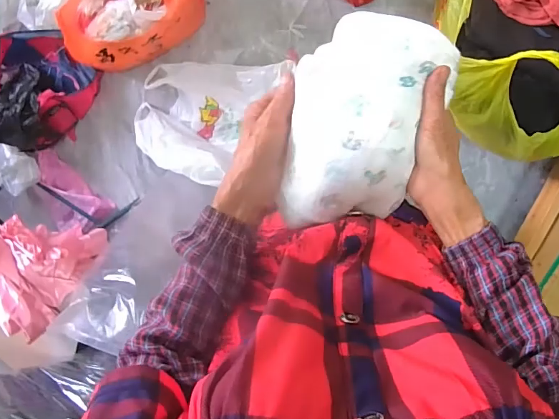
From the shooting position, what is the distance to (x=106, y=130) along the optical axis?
4.298ft

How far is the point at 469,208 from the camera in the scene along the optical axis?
36.3 centimetres

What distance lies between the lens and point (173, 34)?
108.8cm

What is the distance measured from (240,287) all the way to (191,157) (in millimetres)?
768

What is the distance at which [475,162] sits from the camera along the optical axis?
113.2cm

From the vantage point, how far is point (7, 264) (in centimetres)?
85.7

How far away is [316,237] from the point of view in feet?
1.25

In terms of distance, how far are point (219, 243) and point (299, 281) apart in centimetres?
7.8

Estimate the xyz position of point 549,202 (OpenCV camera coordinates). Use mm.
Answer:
(612, -18, 869)

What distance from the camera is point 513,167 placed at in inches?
44.74

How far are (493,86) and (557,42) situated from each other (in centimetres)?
16.0

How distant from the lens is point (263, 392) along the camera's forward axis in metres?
0.22

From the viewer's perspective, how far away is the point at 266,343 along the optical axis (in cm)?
25.7

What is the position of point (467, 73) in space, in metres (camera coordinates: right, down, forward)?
(0.299, -0.219, 0.638)

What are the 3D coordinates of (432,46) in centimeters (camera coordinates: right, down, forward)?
(13.4, -14.5, 35.6)

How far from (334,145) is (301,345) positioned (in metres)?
0.17
